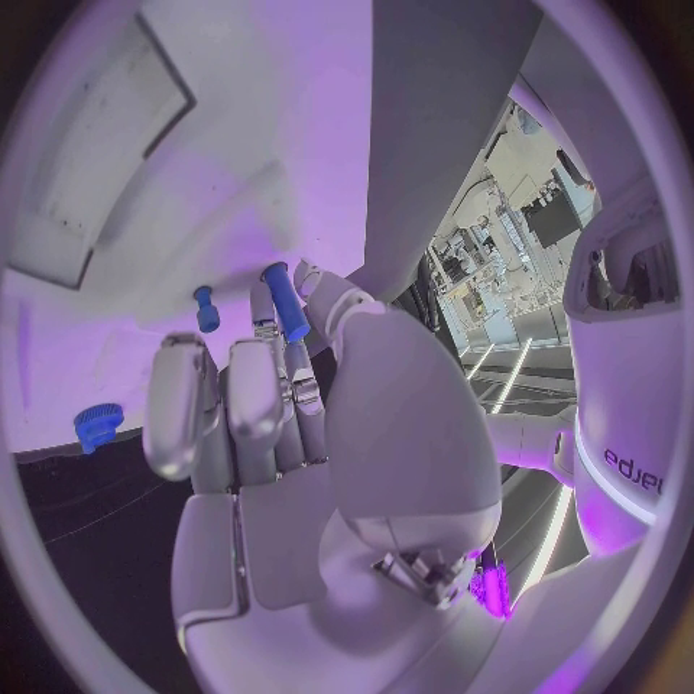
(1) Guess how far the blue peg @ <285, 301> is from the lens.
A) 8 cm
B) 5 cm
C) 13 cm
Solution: C
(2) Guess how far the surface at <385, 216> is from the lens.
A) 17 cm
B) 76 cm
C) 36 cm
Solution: A
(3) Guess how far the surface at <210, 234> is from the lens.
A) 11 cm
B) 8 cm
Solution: B
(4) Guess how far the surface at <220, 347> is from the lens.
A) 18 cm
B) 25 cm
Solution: A
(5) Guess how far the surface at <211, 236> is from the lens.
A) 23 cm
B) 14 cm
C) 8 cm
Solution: C
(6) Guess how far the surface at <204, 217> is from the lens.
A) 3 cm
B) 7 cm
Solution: B
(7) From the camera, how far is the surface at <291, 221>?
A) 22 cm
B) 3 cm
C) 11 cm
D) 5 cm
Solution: C
